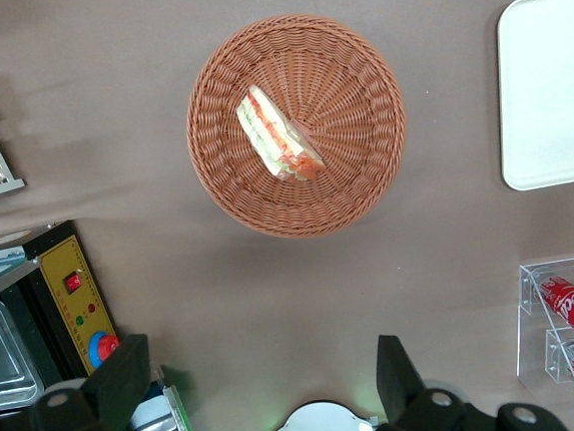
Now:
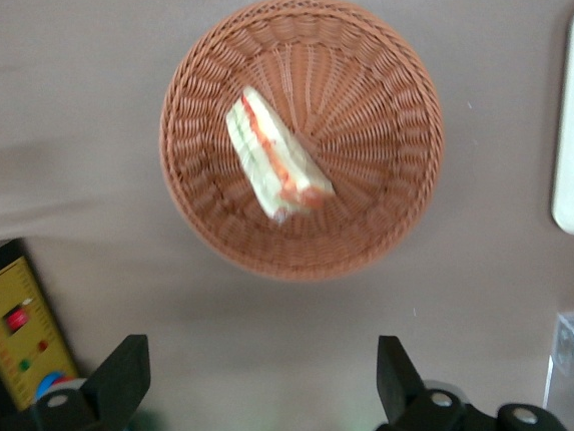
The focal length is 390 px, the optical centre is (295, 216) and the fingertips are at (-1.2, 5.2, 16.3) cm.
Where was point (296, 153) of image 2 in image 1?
[292, 132]
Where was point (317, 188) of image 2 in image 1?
[310, 157]
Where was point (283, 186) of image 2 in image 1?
[284, 153]
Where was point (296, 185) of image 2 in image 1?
[293, 152]
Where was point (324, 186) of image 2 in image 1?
[316, 158]
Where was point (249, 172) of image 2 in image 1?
[257, 147]
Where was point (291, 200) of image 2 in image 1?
[290, 164]
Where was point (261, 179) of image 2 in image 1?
[266, 149]
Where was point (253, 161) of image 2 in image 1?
[260, 138]
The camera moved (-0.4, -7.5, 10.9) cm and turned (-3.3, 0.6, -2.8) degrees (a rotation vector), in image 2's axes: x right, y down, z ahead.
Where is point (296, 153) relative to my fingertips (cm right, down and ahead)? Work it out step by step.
Match in image 1: (292, 132)
Lens distortion: small
Without the rotation = (292, 132) rotated by (3.3, -0.6, 2.8) degrees = (293, 108)
Parallax in y = 108 − 153 = -45 px
Pixels from centre = 108 − 216 = -108 px
Depth = (focal length × move down − pixels from centre × move ahead) ÷ parallax = (390 × (-7.5) − (-108) × 10.9) ÷ (-45) = (-2925 − (-1177.2)) ÷ (-45) = -1747.8 ÷ (-45) = 38.8 cm
Right of the camera = (x − centre x) × depth ÷ focal length = (296 − 295) × 38.8 ÷ 390 = 0.1 cm
Down from the camera = (y − centre y) × depth ÷ focal length = (153 − 216) × 38.8 ÷ 390 = -6.3 cm
Offset = (right, down, depth) − fingertips = (0.1, -6.3, 38.8) − (-1.2, 5.2, 16.3) = (1.3, -11.5, 22.5) cm
Between the fingers? no
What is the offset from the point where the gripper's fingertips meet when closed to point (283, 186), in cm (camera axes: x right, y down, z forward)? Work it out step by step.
Match in image 1: (284, 153)
Lens distortion: small
Without the rotation = (284, 153) rotated by (3.3, -0.6, 2.8) degrees = (283, 129)
Parallax in y = 129 − 186 = -57 px
Pixels from centre = 129 − 216 = -87 px
Depth = (focal length × move down − pixels from centre × move ahead) ÷ parallax = (390 × (-7.5) − (-87) × 10.9) ÷ (-57) = (-2925 − (-948.3)) ÷ (-57) = -1976.7 ÷ (-57) = 34.7 cm
Right of the camera = (x − centre x) × depth ÷ focal length = (283 − 295) × 34.7 ÷ 390 = -1.1 cm
Down from the camera = (y − centre y) × depth ÷ focal length = (186 − 216) × 34.7 ÷ 390 = -2.7 cm
Offset = (right, down, depth) − fingertips = (-1.1, -2.7, 34.7) − (-1.2, 5.2, 16.3) = (0.1, -7.9, 18.4) cm
Between the fingers? no
